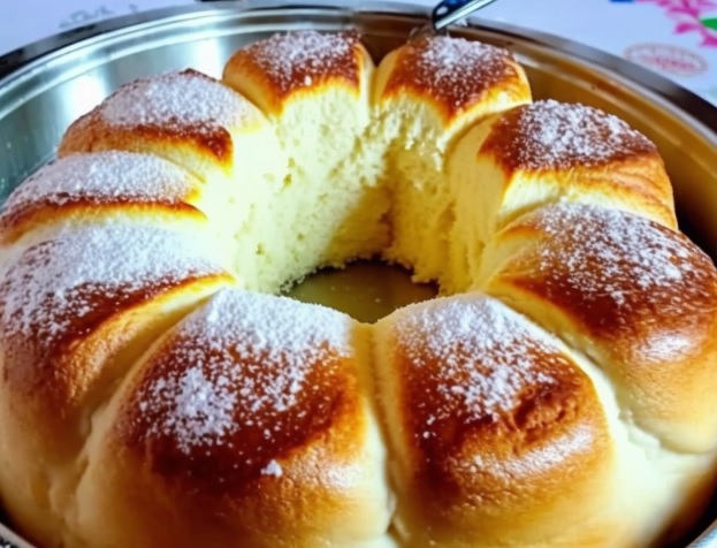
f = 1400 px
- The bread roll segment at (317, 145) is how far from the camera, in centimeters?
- About 61.6 cm
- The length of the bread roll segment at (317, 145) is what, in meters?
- About 0.105 m
